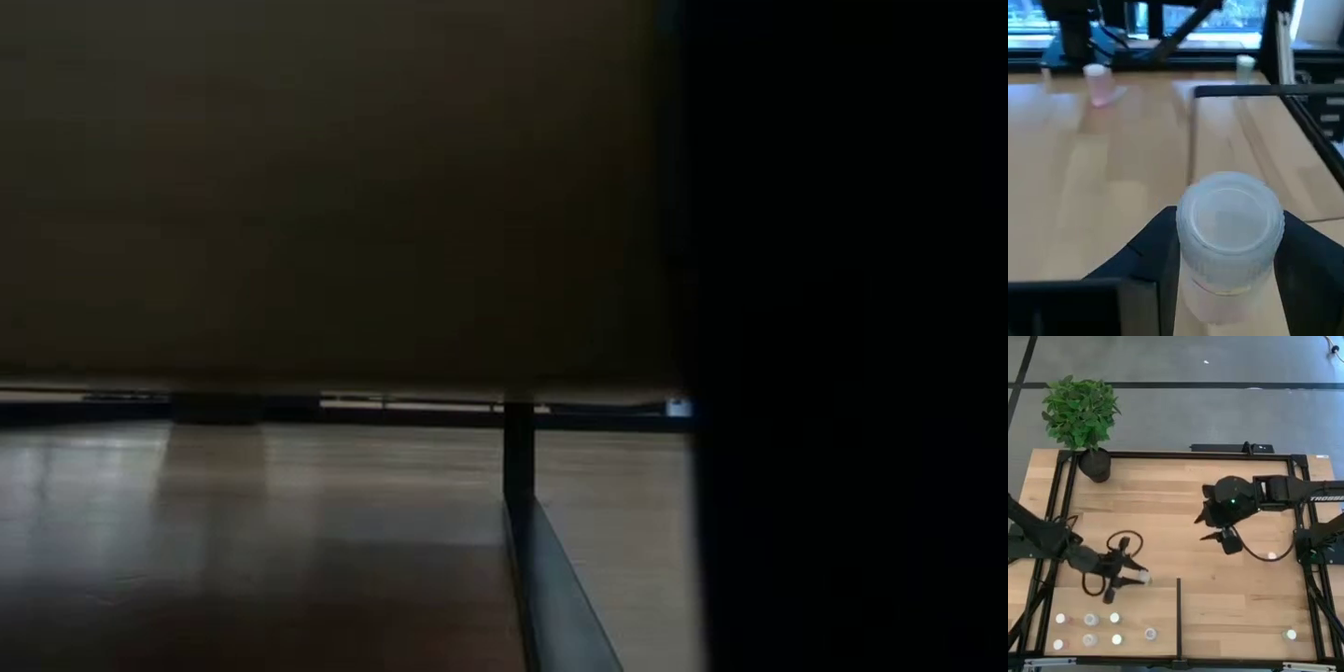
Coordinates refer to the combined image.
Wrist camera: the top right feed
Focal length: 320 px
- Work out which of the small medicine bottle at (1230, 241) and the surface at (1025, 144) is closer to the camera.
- the small medicine bottle at (1230, 241)
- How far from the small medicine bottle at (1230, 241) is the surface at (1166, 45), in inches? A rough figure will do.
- 22 in
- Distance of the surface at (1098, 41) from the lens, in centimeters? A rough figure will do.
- 64 cm
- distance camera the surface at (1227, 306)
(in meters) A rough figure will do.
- 0.11 m
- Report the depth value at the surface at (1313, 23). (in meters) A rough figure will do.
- 2.99 m
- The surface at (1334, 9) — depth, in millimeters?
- 2914 mm
